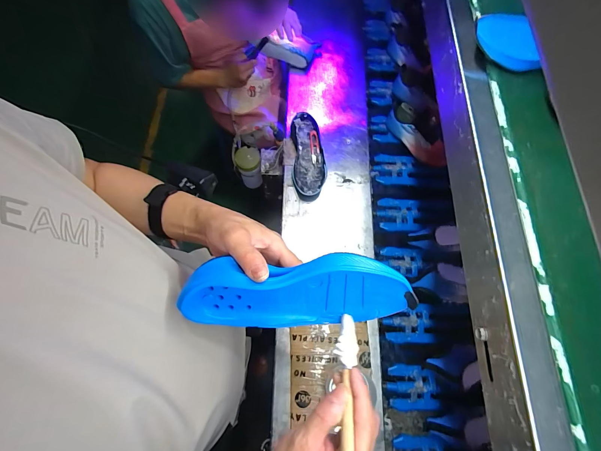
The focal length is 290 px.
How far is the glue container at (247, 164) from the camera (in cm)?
92.4
